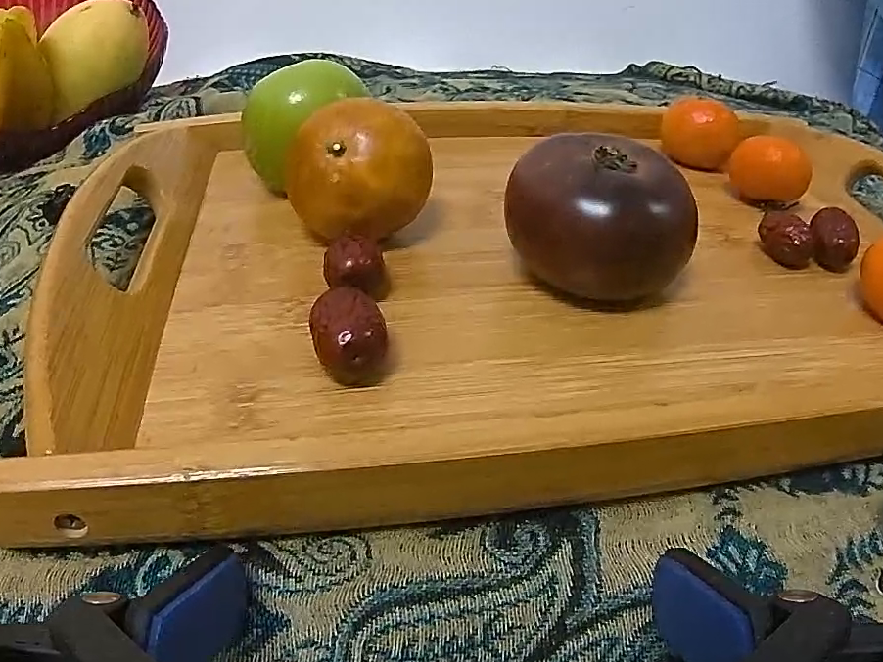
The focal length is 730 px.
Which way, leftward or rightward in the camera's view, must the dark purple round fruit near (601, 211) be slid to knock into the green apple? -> Leftward.
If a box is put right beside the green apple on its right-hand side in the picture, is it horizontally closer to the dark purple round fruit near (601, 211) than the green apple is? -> Yes.
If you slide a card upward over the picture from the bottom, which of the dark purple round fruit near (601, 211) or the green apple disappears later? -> The green apple.
